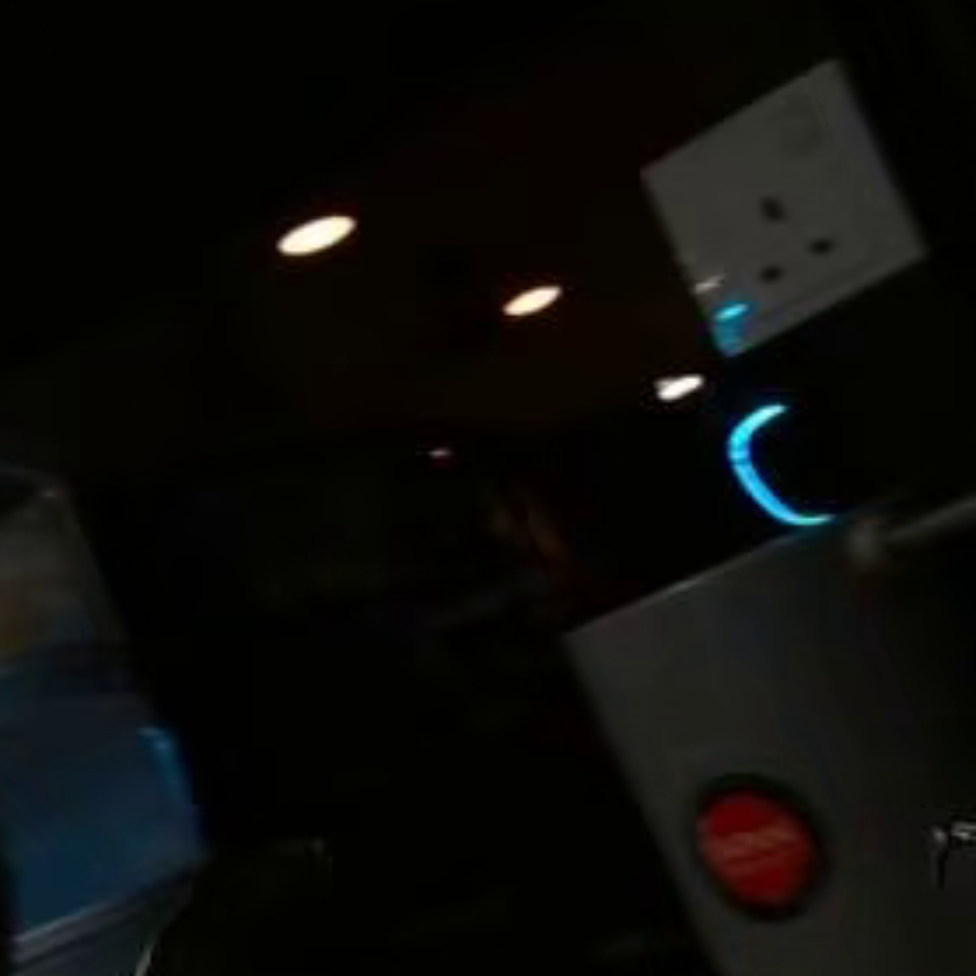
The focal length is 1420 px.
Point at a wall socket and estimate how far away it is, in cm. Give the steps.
Position in the image: (781, 204)
Endpoints: (681, 258), (878, 159)
Span in the image = sqrt((878 - 681)^2 + (258 - 159)^2) = 220 px
Physical span ≈ 8.8 cm
Distance from the camera = focal length * physical span / span in the image = 1420 * 8.8 / 220 = 56.8 cm
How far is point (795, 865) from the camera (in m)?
0.433
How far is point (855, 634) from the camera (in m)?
0.426
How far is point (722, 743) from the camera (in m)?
0.439
